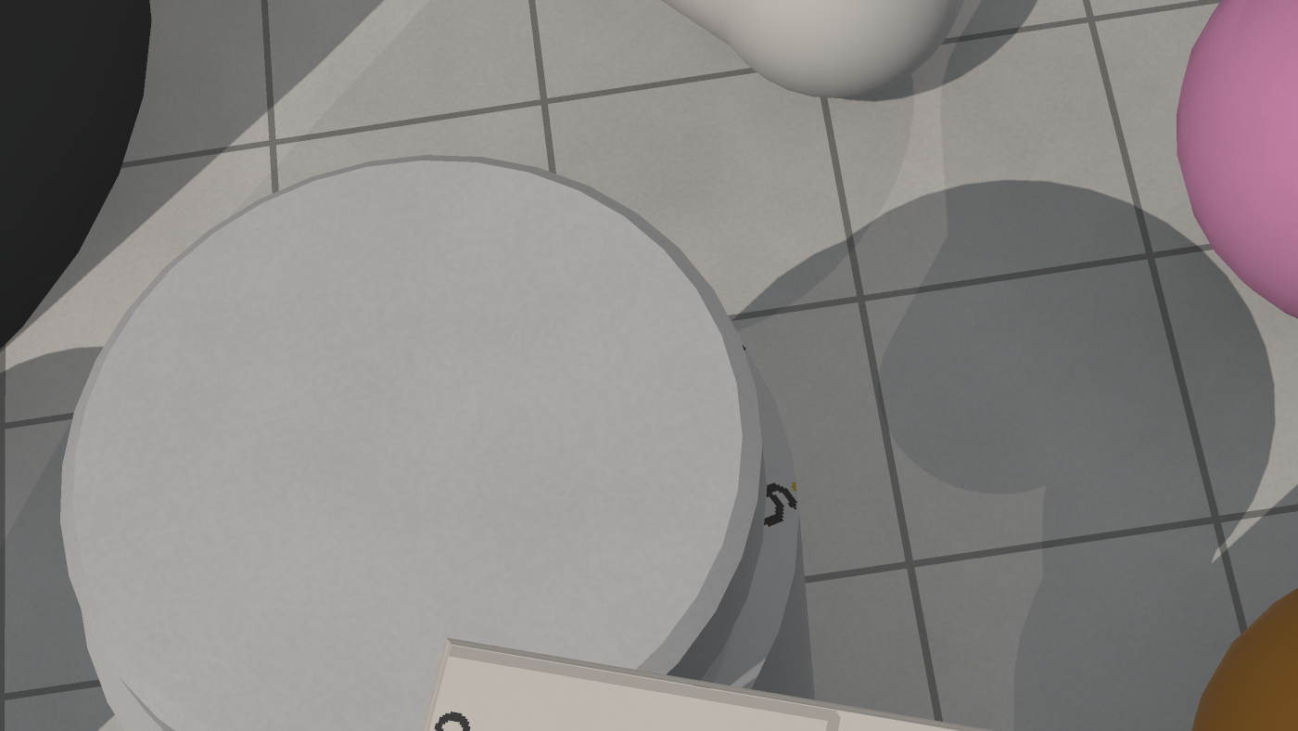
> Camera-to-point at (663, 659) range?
25.5 centimetres.
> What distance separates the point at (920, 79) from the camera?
44.4 centimetres.
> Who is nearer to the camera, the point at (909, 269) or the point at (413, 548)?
The point at (413, 548).
